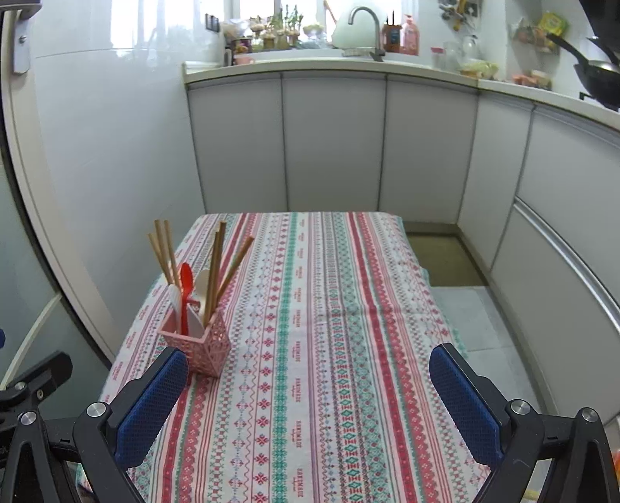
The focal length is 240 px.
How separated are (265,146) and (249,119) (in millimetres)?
132

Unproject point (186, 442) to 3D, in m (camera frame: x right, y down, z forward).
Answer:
(-0.167, 0.250, 0.286)

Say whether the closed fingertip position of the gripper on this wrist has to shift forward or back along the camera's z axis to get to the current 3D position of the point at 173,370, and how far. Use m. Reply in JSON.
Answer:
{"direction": "back", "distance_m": 0.038}

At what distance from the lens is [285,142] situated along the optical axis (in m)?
1.068

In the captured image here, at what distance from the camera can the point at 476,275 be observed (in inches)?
43.65

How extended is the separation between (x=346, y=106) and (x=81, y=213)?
0.984 meters

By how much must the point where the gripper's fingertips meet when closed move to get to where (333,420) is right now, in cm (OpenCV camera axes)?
(3.2, 18.5, 20.1)

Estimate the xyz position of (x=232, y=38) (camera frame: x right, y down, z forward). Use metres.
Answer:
(-0.442, -1.265, 1.169)

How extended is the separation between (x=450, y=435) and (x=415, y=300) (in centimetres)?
27.7

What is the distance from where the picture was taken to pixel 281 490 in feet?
0.805

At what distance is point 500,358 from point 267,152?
120.7cm

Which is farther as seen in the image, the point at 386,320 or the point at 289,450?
the point at 386,320

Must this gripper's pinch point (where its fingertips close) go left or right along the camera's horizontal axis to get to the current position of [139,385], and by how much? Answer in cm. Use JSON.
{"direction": "left", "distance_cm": 5.9}

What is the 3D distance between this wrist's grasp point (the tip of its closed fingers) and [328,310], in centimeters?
36.7

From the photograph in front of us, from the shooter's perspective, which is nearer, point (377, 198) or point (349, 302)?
point (349, 302)

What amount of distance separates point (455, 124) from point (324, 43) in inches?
38.13

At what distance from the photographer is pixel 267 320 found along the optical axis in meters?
0.479

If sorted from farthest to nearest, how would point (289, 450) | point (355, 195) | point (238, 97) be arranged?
point (355, 195) → point (238, 97) → point (289, 450)

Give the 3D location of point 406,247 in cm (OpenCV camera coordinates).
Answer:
(24.6, -2.9, 67.0)

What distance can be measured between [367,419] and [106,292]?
0.670 meters

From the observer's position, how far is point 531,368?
68.6cm

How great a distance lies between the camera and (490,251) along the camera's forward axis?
96.7 centimetres

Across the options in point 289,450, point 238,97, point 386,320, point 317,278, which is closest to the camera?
point 289,450

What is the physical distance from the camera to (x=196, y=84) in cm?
89.8

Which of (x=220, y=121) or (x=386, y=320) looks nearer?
(x=386, y=320)

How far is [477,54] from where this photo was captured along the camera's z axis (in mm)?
1070

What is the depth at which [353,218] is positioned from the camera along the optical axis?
2.548 feet
